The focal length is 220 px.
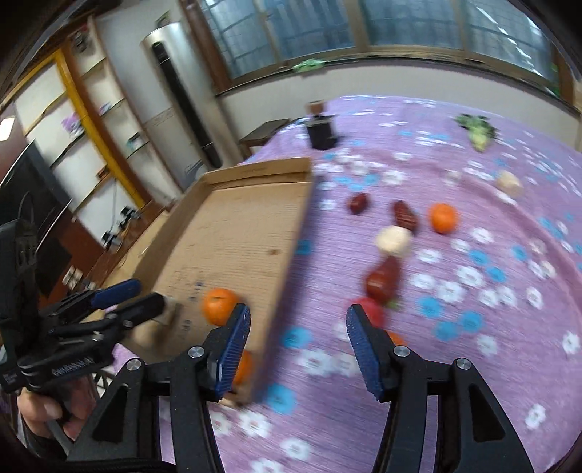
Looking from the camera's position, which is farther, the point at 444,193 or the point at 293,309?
the point at 444,193

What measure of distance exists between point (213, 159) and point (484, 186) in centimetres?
197.0

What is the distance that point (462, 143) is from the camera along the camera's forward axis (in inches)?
11.58

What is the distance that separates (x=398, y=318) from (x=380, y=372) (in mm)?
110

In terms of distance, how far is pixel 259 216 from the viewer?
0.29 metres

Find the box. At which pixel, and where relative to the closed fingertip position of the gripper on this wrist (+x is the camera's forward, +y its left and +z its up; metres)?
[232, 225], offset (0.165, 0.088, 0.070)

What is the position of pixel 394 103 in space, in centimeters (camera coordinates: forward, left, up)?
(48.0, -27.0, 40.6)

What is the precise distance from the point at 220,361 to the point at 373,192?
0.26 metres

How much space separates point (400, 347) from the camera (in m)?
0.08

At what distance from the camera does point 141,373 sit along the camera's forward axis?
5.8cm

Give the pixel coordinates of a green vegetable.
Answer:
(478, 134)

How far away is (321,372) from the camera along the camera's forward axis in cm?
15.6

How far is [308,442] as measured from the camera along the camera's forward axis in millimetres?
119

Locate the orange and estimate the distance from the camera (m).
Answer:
[218,305], 0.184 m

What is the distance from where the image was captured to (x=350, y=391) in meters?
0.14

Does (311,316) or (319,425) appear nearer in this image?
(319,425)

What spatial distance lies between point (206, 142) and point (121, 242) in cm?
109.1

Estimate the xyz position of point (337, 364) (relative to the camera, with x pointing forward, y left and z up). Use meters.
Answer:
(0.156, -0.031, -0.088)

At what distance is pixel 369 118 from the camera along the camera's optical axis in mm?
444

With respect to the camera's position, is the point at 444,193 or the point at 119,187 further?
the point at 119,187
